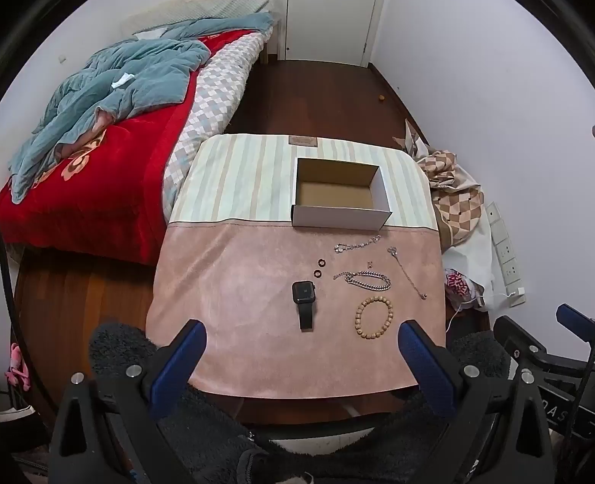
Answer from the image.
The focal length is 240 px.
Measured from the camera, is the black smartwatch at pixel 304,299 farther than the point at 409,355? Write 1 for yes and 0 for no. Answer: 1
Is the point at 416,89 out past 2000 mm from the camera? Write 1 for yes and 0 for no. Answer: 0
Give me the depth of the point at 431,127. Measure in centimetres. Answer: It's roughly 114.4 cm from the lens.
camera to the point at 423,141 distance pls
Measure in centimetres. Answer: I'd say 125.5 cm.
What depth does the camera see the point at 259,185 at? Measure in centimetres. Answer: 49.4 cm.
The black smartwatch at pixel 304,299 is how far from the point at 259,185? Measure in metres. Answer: It comes to 0.274 m.
